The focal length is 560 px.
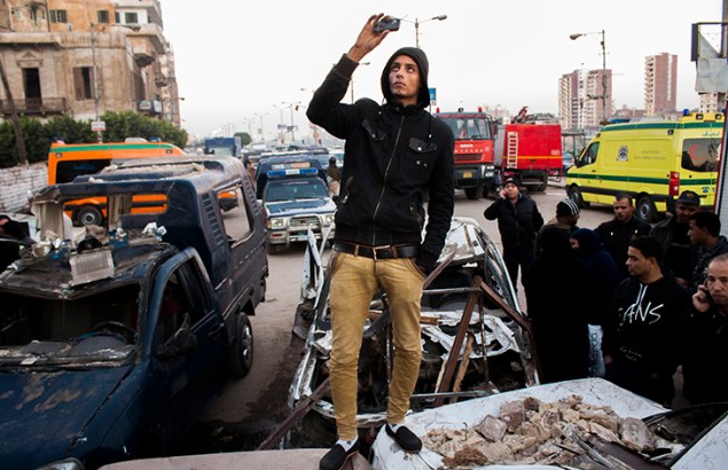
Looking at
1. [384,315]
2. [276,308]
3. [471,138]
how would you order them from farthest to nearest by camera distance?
1. [471,138]
2. [276,308]
3. [384,315]

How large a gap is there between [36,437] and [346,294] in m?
1.82

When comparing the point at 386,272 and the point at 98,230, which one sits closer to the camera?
the point at 386,272

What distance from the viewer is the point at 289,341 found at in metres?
7.33

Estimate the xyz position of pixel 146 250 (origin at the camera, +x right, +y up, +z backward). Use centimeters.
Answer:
(-180, -13, -465)

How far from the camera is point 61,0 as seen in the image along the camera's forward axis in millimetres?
57290

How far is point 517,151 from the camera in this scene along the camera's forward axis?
76.0ft

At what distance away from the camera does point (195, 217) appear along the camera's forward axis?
216 inches

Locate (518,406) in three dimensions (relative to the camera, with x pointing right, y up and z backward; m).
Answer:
(0.86, -0.95, -3.13)

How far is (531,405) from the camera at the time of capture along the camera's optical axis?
3213mm

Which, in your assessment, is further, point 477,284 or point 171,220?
point 171,220

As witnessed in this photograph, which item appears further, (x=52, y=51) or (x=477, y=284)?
(x=52, y=51)

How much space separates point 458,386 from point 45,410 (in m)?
2.55

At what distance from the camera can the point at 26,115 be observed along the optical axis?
4614 cm

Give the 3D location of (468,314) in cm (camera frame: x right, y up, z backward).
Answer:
(71, -55, -386)

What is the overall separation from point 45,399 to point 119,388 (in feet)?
1.31

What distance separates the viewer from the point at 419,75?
2779 millimetres

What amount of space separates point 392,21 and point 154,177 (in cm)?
427

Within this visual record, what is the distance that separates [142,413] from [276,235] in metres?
9.50

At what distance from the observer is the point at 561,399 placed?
3.28 m

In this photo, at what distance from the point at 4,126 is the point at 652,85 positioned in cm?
6030

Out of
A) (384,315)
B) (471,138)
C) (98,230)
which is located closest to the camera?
(384,315)

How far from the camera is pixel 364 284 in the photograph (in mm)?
2820
